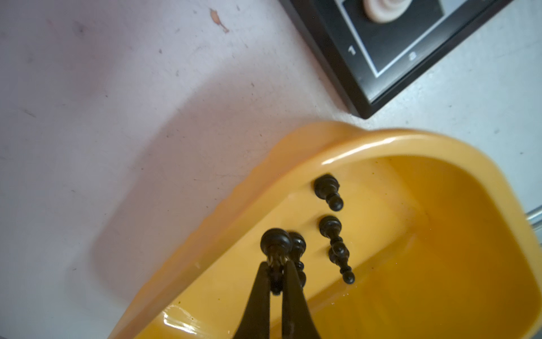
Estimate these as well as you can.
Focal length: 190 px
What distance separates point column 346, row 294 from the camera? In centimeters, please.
16.8 centimeters
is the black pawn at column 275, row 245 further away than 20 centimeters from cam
no
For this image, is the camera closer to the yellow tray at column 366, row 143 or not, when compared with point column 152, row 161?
yes
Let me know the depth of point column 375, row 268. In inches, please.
6.3 inches
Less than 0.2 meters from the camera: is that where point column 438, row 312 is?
yes
